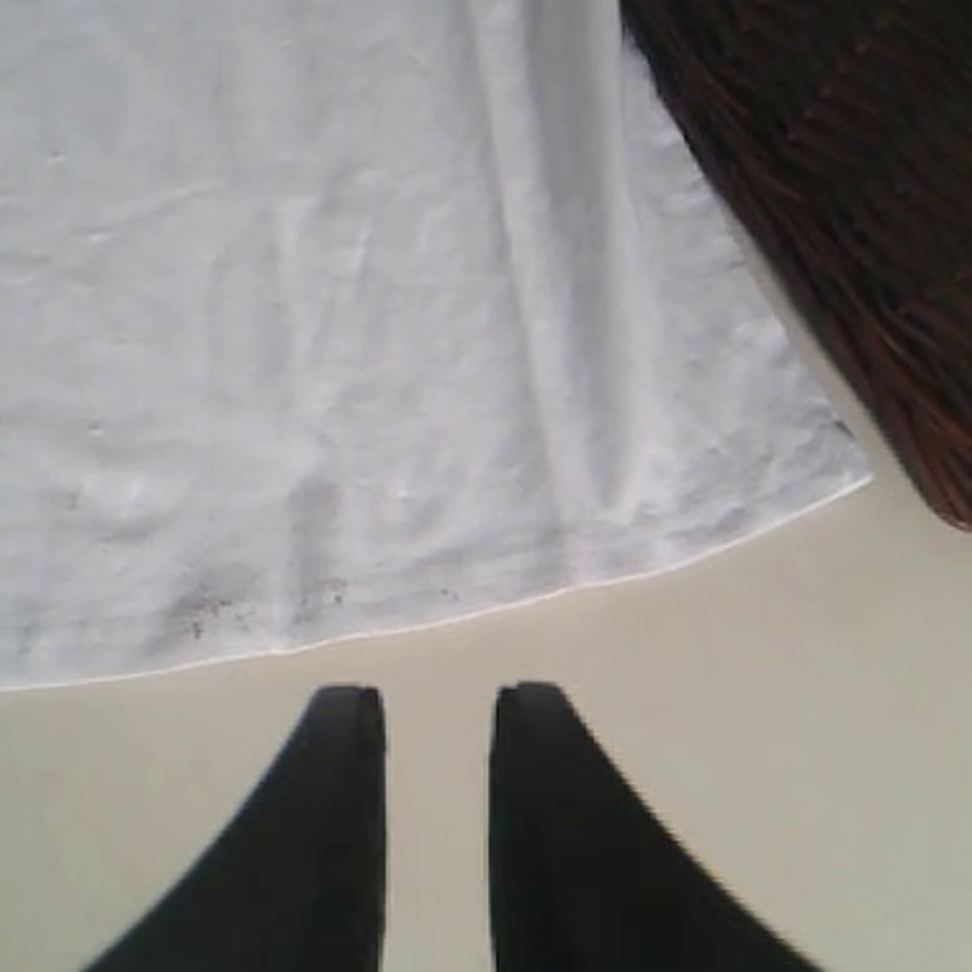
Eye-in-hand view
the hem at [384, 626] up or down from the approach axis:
down
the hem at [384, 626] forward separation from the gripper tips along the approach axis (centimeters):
27
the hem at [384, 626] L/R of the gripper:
left
